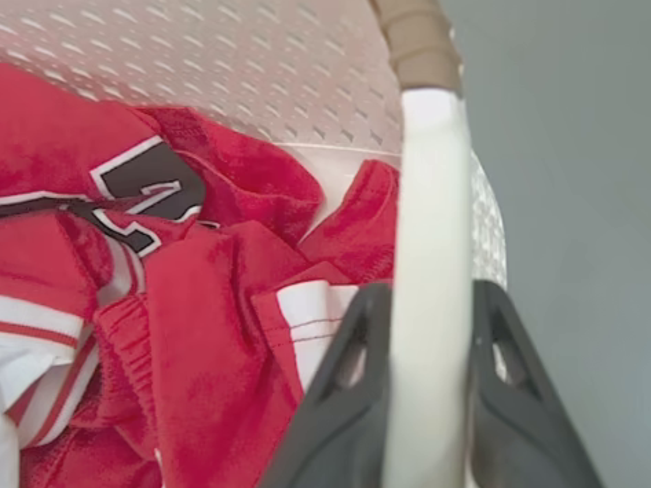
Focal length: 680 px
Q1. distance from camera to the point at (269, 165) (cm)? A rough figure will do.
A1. Depth: 25 centimetres.

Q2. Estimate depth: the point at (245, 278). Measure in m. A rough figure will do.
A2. Looks like 0.24 metres.

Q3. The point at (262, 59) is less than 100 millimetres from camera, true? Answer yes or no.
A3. no

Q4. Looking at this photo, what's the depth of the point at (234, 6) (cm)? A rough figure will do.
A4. Close to 19 centimetres.

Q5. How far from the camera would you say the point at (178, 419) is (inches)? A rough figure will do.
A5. I'd estimate 9 inches.

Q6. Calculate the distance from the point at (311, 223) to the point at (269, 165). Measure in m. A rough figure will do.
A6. Roughly 0.03 metres.

